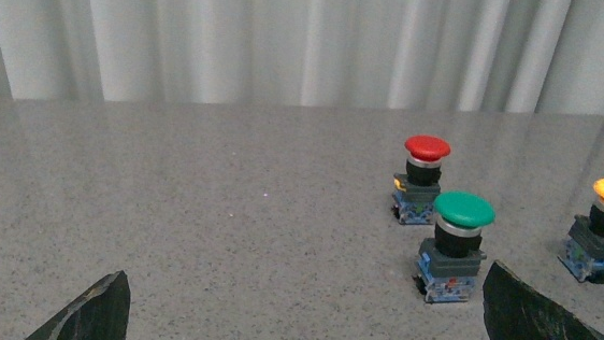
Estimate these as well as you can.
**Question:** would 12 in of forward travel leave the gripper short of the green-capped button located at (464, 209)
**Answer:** nope

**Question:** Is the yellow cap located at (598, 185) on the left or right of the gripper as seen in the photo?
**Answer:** right

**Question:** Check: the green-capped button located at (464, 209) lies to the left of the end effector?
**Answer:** nope

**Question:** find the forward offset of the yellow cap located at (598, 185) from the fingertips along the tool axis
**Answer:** approx. 0.191 m

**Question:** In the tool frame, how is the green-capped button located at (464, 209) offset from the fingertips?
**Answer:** right: 0.123 m, down: 0.081 m and forward: 0.155 m

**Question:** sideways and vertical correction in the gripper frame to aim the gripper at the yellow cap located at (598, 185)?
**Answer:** right: 0.237 m and down: 0.084 m

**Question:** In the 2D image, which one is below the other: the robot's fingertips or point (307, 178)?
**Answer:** the robot's fingertips

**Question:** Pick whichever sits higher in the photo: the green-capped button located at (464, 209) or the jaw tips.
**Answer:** the green-capped button located at (464, 209)

